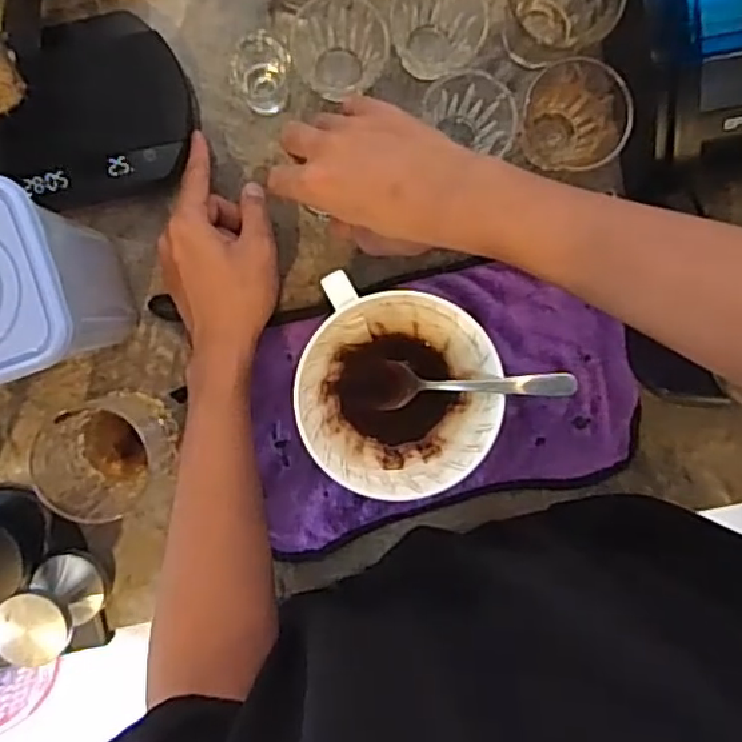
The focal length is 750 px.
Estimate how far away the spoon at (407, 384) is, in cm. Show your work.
Edge pixels: (370, 384), (577, 384)
Real size parallel to the image plane ≈ 11.8 cm
Size in pixels = 577 - 370 = 207 px
Distance from the camera = focal length * real size / size in pixels = 750 * 11.8 / 207 = 42.8 cm
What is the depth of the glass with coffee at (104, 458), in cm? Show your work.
Edge pixels: (29, 456), (175, 456)
Real size parallel to the image plane ≈ 10.7 cm
Size in pixels = 175 - 29 = 146 px
Distance from the camera = focal length * real size / size in pixels = 750 * 10.7 / 146 = 55.0 cm
